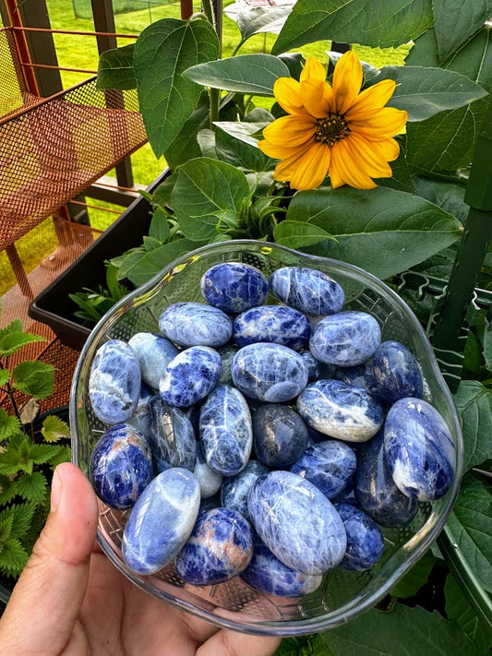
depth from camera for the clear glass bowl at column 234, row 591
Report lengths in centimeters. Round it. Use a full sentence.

The z-distance from the camera to the clear glass bowl at column 234, row 591 is 32 centimetres.

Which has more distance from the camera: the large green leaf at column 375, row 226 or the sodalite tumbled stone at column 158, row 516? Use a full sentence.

Seen from the camera, of the sodalite tumbled stone at column 158, row 516 and the large green leaf at column 375, row 226 the further one is the large green leaf.

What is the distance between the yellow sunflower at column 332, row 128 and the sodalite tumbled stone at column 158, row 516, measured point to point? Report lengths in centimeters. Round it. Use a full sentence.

A string stretched from the yellow sunflower at column 332, row 128 to the sodalite tumbled stone at column 158, row 516 would measure 21 centimetres.

